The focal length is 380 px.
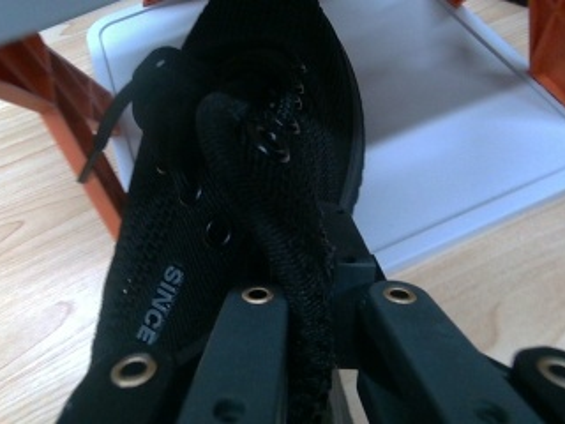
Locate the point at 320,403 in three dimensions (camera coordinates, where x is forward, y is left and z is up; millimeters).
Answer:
(74, -7, -37)

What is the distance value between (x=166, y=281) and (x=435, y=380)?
0.07m

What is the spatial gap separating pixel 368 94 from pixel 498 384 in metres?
0.23

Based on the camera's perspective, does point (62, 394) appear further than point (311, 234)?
Yes

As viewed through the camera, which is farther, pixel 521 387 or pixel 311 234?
pixel 311 234

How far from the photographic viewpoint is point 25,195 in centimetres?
22.8

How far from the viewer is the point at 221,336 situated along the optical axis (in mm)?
63

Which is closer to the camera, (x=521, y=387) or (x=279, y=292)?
(x=521, y=387)

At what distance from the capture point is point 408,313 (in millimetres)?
68

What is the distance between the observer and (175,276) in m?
0.10

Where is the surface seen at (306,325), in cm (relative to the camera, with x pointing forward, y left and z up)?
(7.5, -0.5, -2.2)

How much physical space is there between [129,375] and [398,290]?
50 millimetres

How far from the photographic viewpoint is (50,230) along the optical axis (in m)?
0.22

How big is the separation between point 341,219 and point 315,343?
0.04 meters

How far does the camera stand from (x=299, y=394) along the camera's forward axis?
0.242 ft

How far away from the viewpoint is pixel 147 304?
9.5 centimetres

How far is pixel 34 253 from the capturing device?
204 mm
